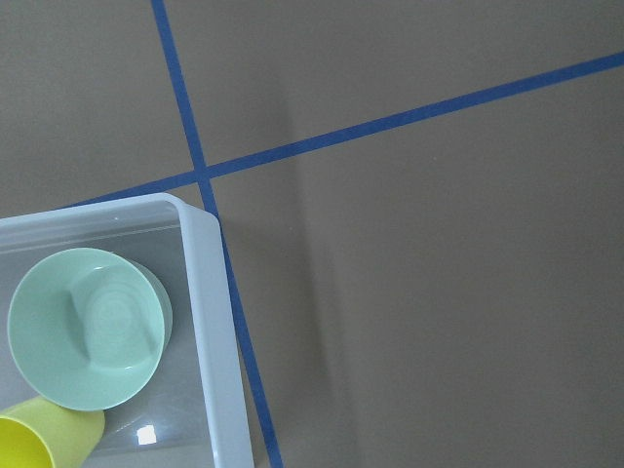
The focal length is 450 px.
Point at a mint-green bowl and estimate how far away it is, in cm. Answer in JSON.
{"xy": [86, 328], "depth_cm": 37.5}
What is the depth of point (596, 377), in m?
0.349
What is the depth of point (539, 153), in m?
0.347
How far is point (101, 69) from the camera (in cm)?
36.8
